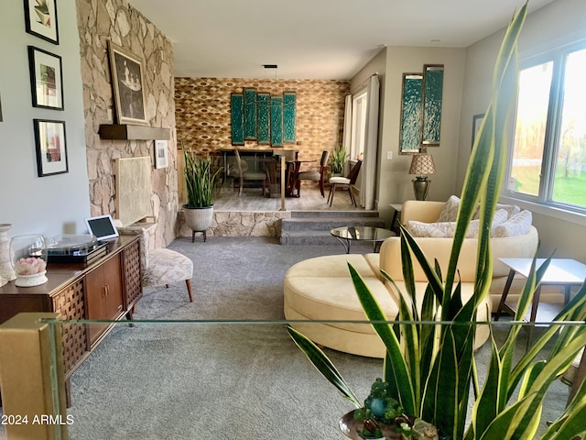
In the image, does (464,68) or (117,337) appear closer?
(117,337)

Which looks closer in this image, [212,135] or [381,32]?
[381,32]

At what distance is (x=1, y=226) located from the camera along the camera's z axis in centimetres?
204

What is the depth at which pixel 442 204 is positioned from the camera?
4.72 metres

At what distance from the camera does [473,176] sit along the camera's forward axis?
29.6 inches

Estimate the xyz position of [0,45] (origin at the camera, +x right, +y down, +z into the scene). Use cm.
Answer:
(-153, -91, 213)

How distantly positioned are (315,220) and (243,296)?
2.60 metres

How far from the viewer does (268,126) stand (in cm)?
941

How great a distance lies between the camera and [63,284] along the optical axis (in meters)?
2.06

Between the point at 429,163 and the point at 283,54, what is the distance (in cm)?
294

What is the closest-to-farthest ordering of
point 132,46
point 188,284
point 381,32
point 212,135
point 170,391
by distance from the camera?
1. point 170,391
2. point 188,284
3. point 132,46
4. point 381,32
5. point 212,135

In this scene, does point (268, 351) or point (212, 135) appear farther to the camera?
point (212, 135)

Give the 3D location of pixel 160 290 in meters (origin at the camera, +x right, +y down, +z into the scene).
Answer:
(-1.25, 0.66, 3.87)

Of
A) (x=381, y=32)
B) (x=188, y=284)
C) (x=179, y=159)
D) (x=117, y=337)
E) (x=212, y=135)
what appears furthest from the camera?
(x=212, y=135)

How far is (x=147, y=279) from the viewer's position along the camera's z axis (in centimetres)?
327

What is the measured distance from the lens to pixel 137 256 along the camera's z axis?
3139 mm

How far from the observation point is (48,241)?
100 inches

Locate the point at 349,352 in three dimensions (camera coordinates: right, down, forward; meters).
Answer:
(0.34, 0.80, 2.47)

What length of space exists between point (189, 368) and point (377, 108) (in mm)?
4811

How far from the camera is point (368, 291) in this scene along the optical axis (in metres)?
1.04

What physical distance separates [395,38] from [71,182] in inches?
169

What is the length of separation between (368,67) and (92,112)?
511 centimetres

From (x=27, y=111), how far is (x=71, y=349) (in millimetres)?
1469
